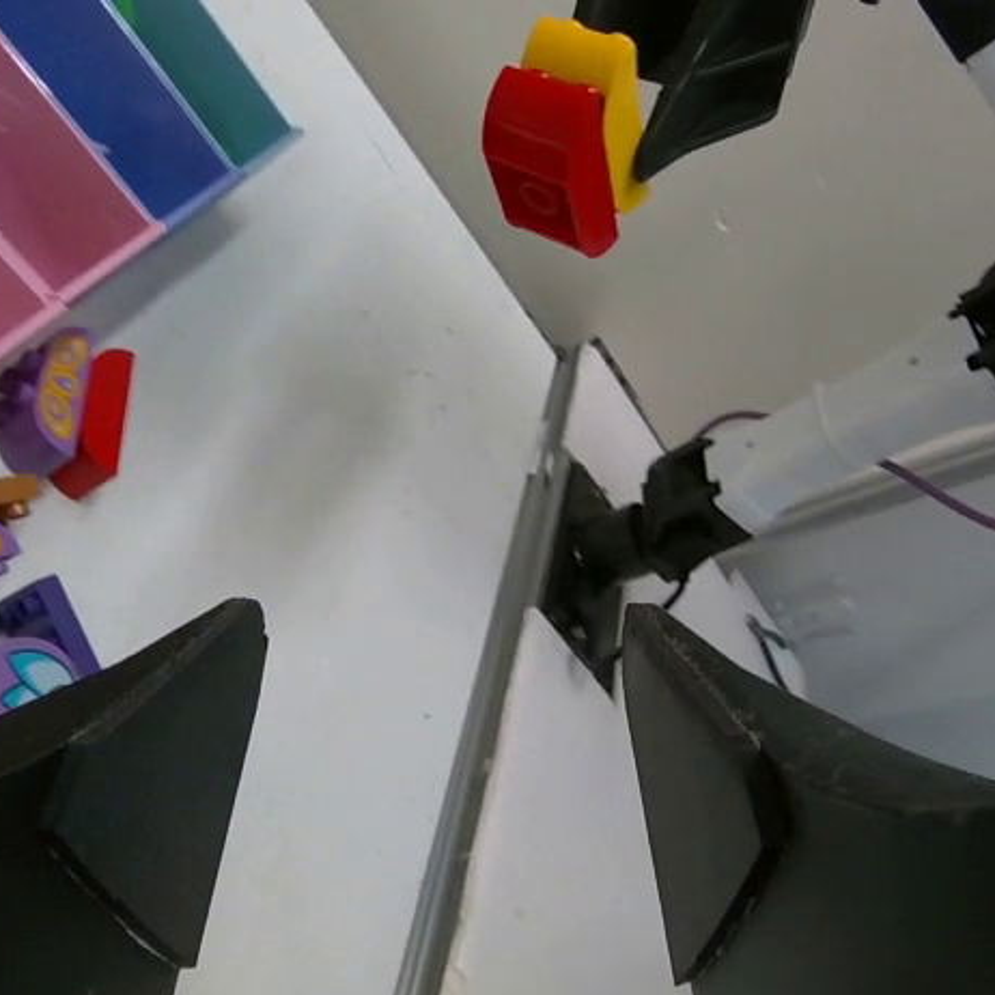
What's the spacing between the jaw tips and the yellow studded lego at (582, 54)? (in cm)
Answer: Roughly 17.7 cm
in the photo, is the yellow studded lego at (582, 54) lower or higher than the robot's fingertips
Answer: Higher
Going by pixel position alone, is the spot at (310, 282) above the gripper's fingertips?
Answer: Yes
